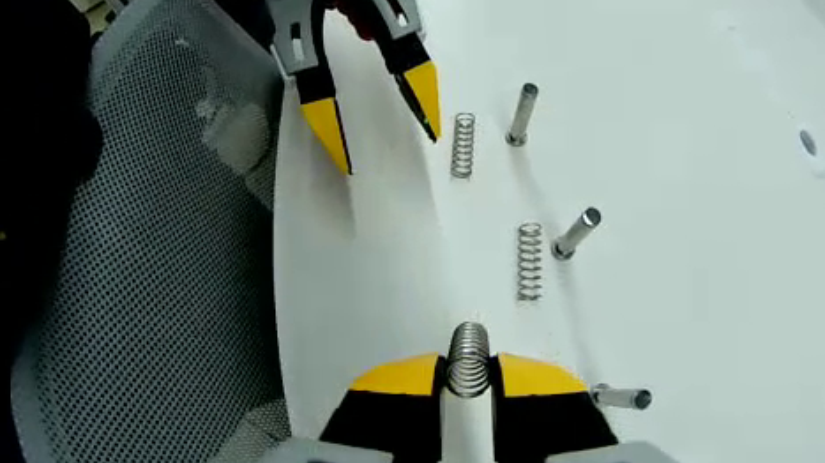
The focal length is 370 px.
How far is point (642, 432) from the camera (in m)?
0.19
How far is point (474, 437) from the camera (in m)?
0.19
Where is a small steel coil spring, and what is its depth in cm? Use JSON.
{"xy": [530, 246], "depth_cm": 24.9}
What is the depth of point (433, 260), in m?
0.24
